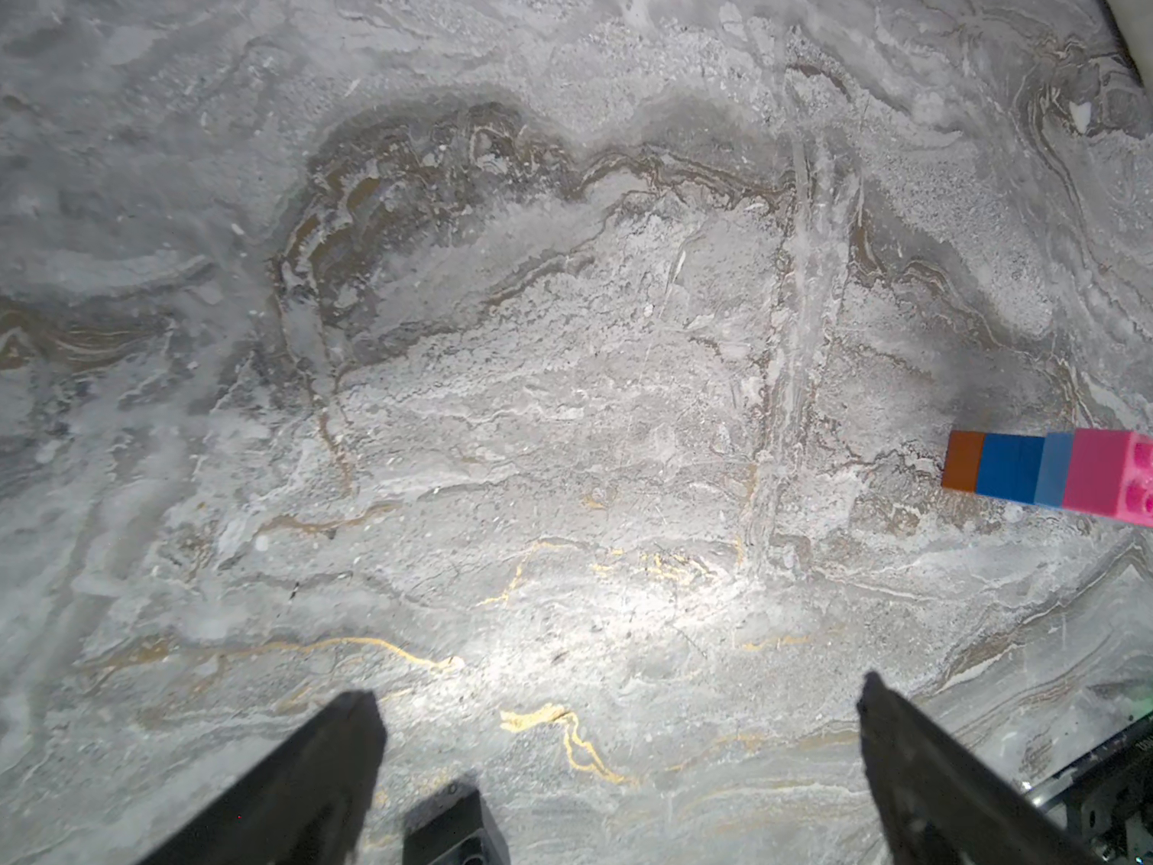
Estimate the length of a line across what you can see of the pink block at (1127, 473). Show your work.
True size ≈ 3.1 cm
Edge pixels: (1119, 519), (1135, 433)
Size in pixels = √((1135 − 1119)² + (519 − 433)²) = 87 px
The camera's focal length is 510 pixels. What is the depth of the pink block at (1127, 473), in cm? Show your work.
Depth = focal length × true size ÷ size in pixels = 510 × 3.1 ÷ 87 = 18.2 cm
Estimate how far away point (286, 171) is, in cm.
17.5
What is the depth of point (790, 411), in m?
0.252
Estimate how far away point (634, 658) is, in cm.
23.0
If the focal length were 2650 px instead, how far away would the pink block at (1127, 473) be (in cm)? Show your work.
Depth = focal length × true size ÷ size in pixels = 2650 × 3.1 ÷ 87 = 94.4 cm
